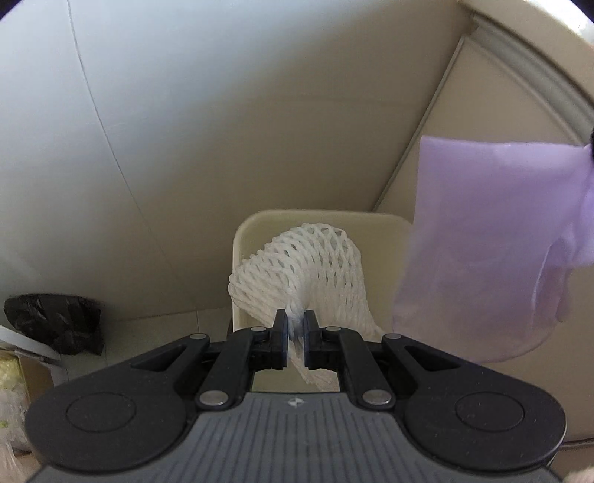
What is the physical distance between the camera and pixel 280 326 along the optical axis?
0.364ft

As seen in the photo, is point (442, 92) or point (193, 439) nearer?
point (193, 439)

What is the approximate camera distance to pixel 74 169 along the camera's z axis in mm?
252

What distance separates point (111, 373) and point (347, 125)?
0.351 m

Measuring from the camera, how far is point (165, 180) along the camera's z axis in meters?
0.325

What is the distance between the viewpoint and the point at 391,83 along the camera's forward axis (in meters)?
0.276

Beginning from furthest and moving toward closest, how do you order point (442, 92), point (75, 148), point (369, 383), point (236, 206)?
point (236, 206)
point (442, 92)
point (75, 148)
point (369, 383)

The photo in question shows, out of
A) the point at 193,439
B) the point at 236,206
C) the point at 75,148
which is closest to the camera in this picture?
the point at 193,439

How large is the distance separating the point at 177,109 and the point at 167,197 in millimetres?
141

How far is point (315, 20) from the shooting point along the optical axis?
0.195 m

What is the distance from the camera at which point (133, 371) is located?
64 mm

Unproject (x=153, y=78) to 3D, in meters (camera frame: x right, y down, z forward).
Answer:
(-0.139, -0.171, 0.205)

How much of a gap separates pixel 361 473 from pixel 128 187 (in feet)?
1.255

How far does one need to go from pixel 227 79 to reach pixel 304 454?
0.970 feet

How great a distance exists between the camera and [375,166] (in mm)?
404

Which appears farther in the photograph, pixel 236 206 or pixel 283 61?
pixel 236 206

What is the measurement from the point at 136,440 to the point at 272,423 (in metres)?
0.031

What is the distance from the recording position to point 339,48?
0.747 ft

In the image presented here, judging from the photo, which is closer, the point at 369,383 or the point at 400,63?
the point at 369,383

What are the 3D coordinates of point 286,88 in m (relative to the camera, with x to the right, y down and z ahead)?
(-0.009, -0.177, 0.262)

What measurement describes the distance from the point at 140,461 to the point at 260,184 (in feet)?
1.224

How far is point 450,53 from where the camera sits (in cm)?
23.6

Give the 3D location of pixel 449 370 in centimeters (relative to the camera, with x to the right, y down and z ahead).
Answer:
(4.5, 3.4, 6.6)
